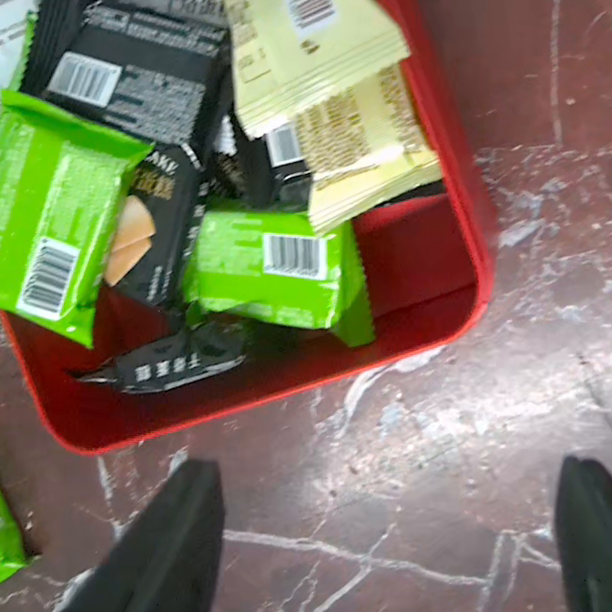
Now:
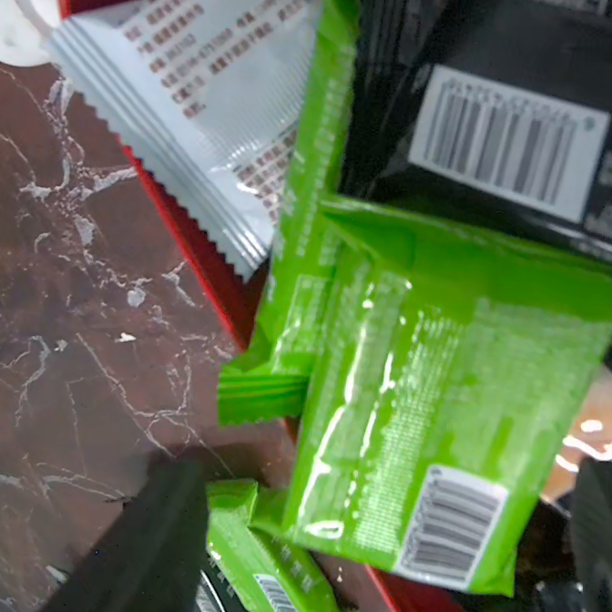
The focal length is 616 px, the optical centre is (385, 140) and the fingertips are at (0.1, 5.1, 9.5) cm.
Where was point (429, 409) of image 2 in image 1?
[39, 200]
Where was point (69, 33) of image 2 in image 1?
out of view
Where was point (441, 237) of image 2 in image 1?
[53, 116]
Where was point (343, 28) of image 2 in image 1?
[32, 38]
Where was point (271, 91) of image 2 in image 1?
out of view
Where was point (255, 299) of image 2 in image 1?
out of view
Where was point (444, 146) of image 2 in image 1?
[62, 82]
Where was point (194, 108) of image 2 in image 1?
out of view
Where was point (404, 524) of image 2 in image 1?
[24, 274]
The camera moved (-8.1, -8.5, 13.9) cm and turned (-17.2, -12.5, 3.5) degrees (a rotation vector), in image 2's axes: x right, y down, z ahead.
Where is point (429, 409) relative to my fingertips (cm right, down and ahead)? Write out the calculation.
Match in image 1: (39, 200)
Lens distortion: small
Without the rotation = (39, 200) rotated by (17.2, 12.5, -3.5) degrees = (195, 31)
Disparity in y = 31 − 409 = -378 px
Pixels from centre = 31 − 140 = -109 px
Depth = (focal length × move down − pixels from centre × move ahead) / disparity = (616 × (-8.5) − (-109) × 13.9) / (-378) = (-5236 − (-1515.1)) / (-378) = -3720.9 / (-378) = 9.8 cm
Right of the camera ≈ 0.7 cm
Down from the camera ≈ 4.0 cm
From the fingertips = (right, down, depth) − fingertips = (0.7, 4.0, 9.8) − (0.1, 5.1, 9.5) = (0.6, -1.1, 0.3) cm
Between the fingers? maybe
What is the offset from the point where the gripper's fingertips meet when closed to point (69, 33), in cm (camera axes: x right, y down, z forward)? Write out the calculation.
Match in image 1: out of view, so can't triangulate
Depth by eye ≈ 11.1 cm
Right of the camera = (x − centre x) × depth / focal length = (69 − 385) × 11.1 / 616 = -5.7 cm
Down from the camera = (y − centre y) × depth / focal length = (33 − 140) × 11.1 / 616 = -1.9 cm
From the fingertips = (right, down, depth) − fingertips = (-5.7, -1.9, 11.1) − (0.1, 5.1, 9.5) = (-5.8, -7.0, 1.6) cm
Between the fingers? no
